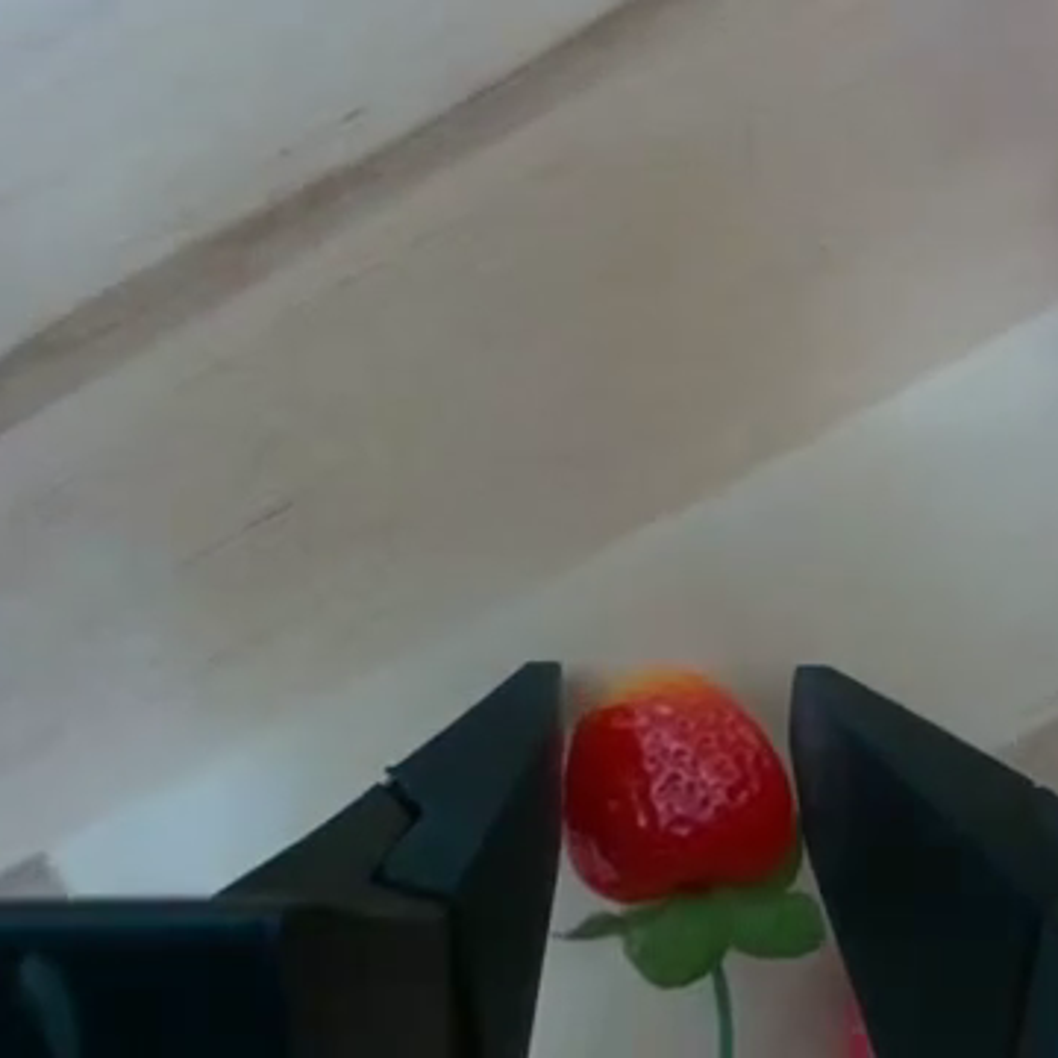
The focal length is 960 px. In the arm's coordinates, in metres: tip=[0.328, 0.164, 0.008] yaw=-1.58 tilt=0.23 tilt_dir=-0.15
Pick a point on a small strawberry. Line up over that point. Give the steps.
Small strawberry: at (671, 792)
Spot straight below the gripper: (681, 703)
Offset right in the image ≈ -0.002 m
Offset up in the image ≈ -0.007 m
Image right, in the arm's axes = (cos(yaw), sin(yaw)) = (cos(-1.58), sin(-1.58)) = (-0.009, -1.000)
Image up, in the arm's axes = (-sin(yaw), cos(yaw)) = (1.000, -0.009)
Move = offset right × image right + offset up × image up = -0.002 × (-0.009, -1.000) + (-0.007) × (1.000, -0.009) = (-0.007, 0.002) m
Goal = tip + move = (0.328, 0.164) + (-0.007, 0.002) = (0.321, 0.166) m
Length of the move = √((-0.007)² + 0.002²) = 0.007 m
Already lined up (within 0.02 m)? 0.007 < 0.02, so yes
